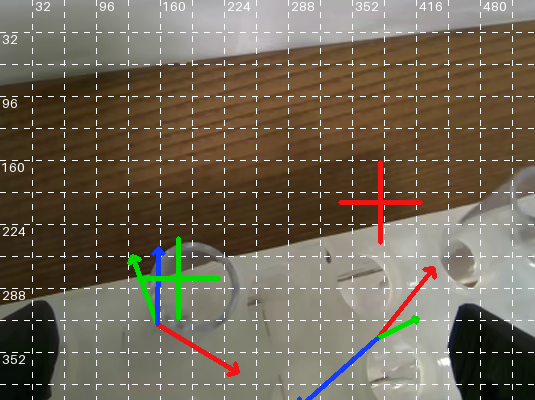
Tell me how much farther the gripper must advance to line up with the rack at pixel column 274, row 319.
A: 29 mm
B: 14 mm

B

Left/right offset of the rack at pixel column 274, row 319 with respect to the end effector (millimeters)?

5 mm right

